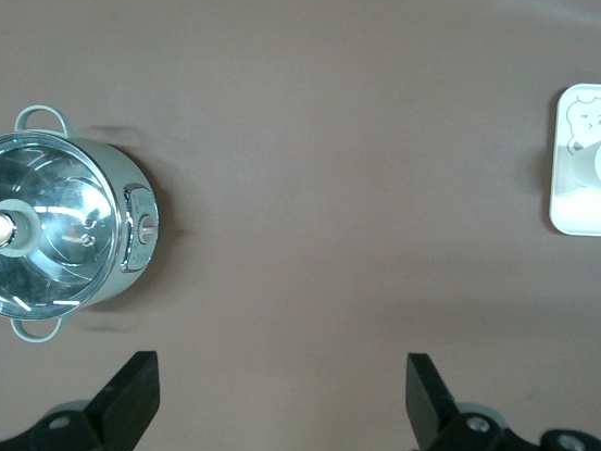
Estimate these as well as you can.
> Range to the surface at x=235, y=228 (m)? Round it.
0.66 m.
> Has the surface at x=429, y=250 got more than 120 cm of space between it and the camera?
no
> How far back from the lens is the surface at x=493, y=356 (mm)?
640 mm, roughly.
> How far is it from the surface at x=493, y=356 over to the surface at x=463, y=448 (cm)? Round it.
62 cm or so.
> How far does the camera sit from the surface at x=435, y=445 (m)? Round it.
The camera is 0.10 m from the surface at x=435, y=445.
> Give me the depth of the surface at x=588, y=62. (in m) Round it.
0.60 m or so.
